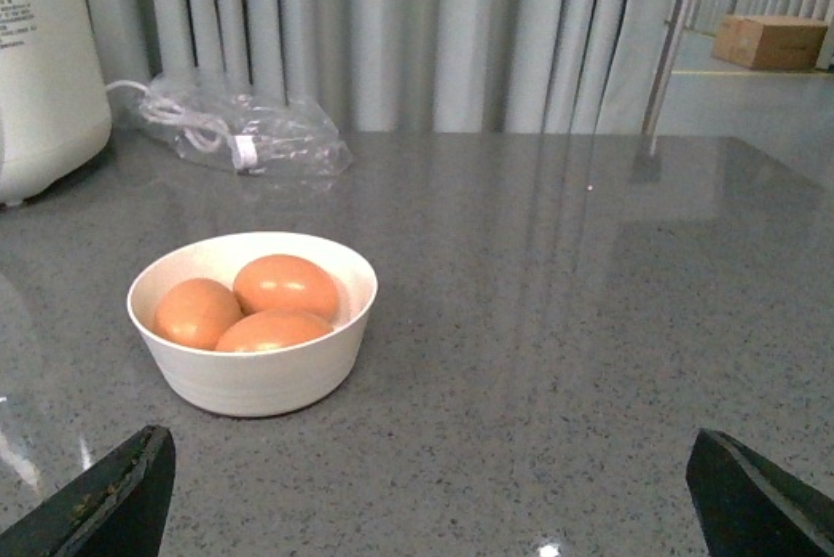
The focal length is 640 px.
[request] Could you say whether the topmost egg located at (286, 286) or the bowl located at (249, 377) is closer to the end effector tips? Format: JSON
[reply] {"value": "bowl"}
